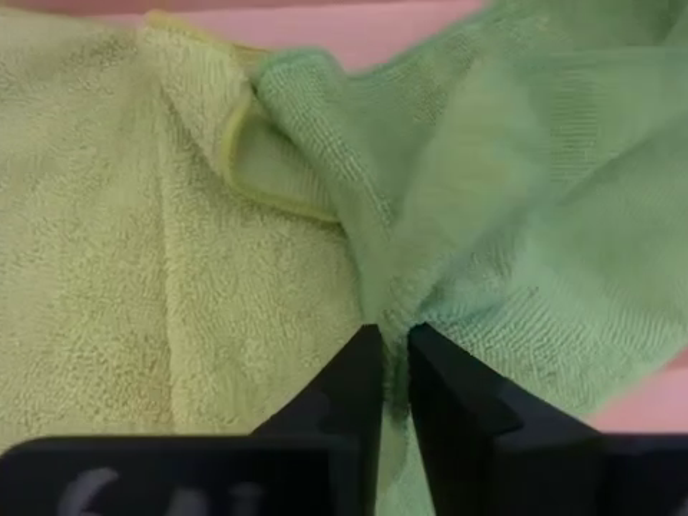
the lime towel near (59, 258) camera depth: 17 centimetres.
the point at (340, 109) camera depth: 16 centimetres.
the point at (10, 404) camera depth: 15 centimetres.
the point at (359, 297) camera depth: 17 centimetres.
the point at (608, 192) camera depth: 18 centimetres.
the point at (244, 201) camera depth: 18 centimetres.
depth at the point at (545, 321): 16 centimetres.
